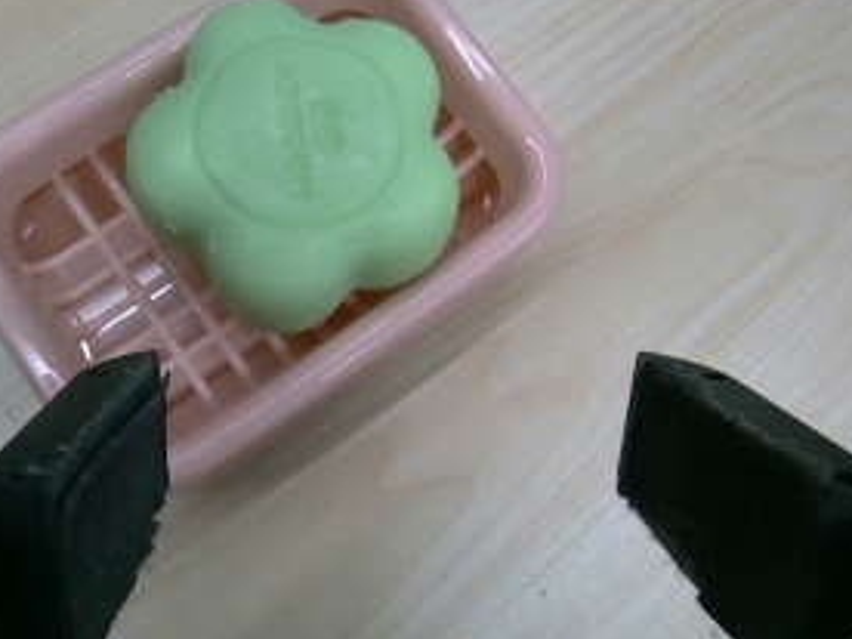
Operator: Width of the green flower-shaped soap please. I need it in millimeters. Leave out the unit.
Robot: 63
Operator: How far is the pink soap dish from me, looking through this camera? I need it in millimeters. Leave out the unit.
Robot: 156
